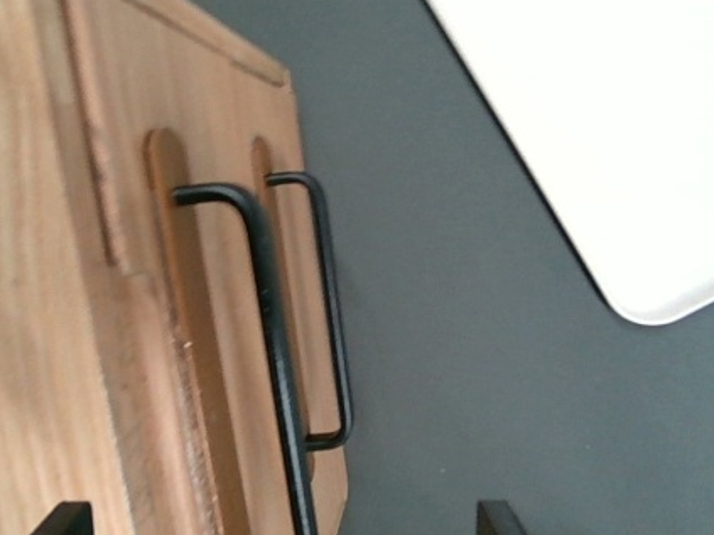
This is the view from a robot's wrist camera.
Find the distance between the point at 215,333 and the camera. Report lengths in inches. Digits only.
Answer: 9.9
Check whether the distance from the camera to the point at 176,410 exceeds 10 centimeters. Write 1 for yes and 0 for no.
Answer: 1
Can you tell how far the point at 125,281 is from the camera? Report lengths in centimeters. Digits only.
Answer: 20.0
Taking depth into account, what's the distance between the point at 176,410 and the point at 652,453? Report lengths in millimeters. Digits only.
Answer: 418
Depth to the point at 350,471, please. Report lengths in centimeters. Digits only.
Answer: 54.2
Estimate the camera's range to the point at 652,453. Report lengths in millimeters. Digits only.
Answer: 506
